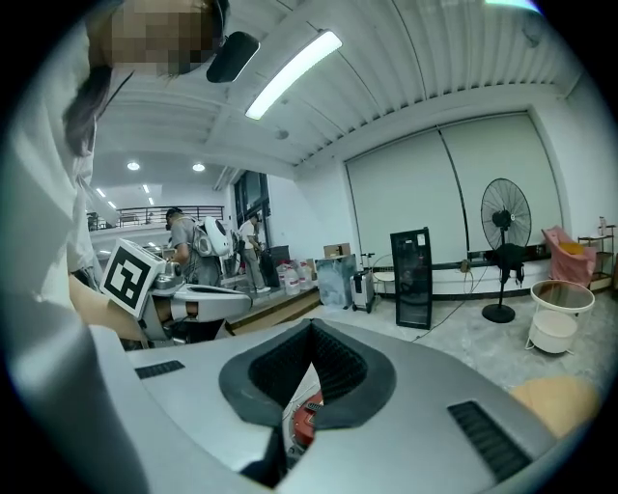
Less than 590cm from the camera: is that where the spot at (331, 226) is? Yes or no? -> Yes
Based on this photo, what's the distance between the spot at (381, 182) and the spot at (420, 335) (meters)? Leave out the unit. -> 2.271
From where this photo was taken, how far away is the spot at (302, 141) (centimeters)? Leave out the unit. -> 227.5
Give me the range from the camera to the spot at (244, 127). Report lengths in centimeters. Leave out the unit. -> 166.9
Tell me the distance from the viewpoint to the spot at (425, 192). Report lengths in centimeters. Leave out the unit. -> 179.5
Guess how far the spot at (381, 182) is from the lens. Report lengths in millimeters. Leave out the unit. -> 2213
